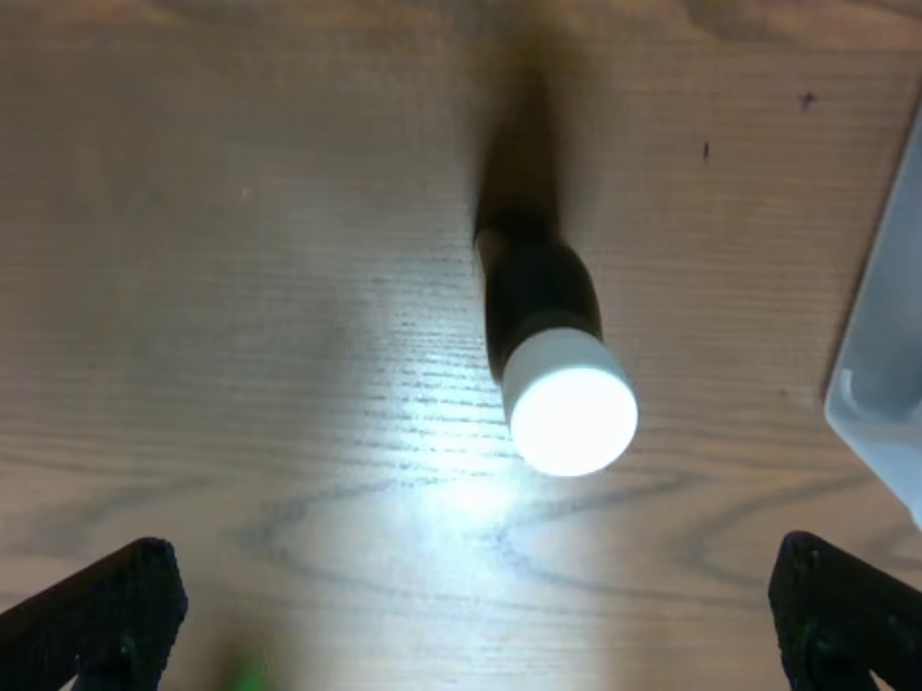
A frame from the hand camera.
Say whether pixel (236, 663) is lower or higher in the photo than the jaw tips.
Lower.
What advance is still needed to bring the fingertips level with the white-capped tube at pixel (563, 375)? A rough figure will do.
5 cm.
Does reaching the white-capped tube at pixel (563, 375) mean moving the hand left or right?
Right.
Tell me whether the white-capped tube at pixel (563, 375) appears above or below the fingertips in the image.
Above.
